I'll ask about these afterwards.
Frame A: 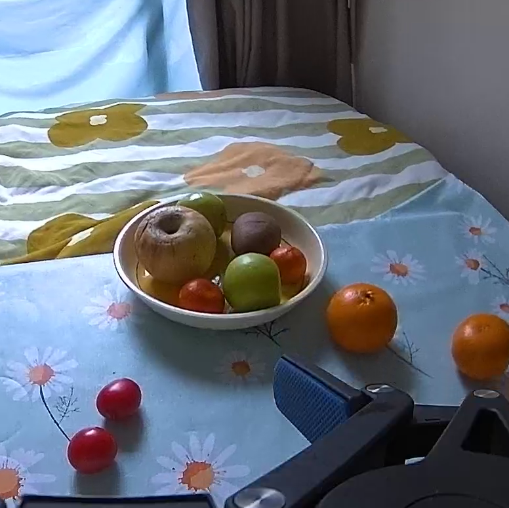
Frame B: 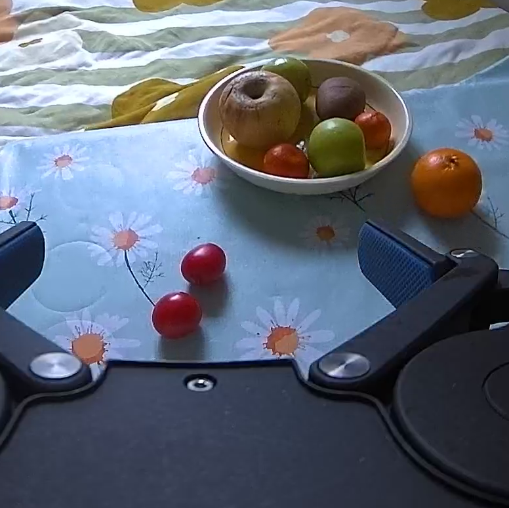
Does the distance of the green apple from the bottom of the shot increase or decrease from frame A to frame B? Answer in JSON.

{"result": "increase"}

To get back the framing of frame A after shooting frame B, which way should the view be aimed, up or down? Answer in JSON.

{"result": "up"}

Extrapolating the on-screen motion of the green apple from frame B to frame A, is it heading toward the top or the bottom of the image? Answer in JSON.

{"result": "the bottom"}

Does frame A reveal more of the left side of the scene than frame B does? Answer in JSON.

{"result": "no"}

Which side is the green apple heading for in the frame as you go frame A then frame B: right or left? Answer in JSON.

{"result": "right"}

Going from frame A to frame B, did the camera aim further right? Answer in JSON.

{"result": "no"}

